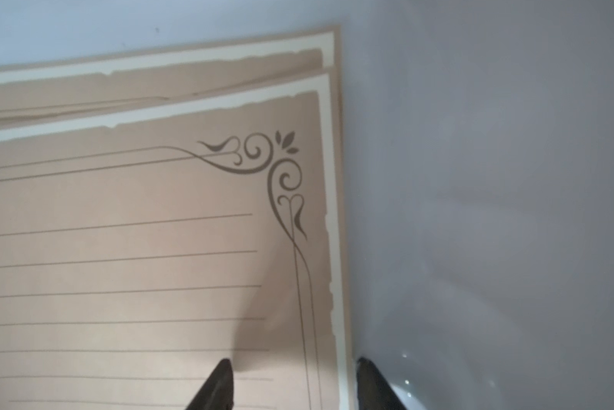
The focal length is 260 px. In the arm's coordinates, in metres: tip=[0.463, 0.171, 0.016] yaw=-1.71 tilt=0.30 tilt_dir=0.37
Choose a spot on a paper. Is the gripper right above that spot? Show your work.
Paper: at (271, 60)
Spot straight below the gripper: (295, 368)
Gap right in the image: about -0.007 m
Gap up in the image: about 0.096 m
Image right, in the arm's axes = (cos(yaw), sin(yaw)) = (cos(-1.71), sin(-1.71)) = (-0.139, -0.990)
Image up, in the arm's axes = (-sin(yaw), cos(yaw)) = (0.990, -0.139)
Move = gap right * image right + gap up * image up = -0.007 * (-0.139, -0.990) + 0.096 * (0.990, -0.139) = (0.096, -0.006) m
Target = tip + move = (0.463, 0.171) + (0.096, -0.006) = (0.559, 0.165) m
Distance to move = sqrt(0.096^2 + (-0.006)^2) = 0.096 m
Lined up (within 0.02 m)? 0.096 >= 0.02, so no
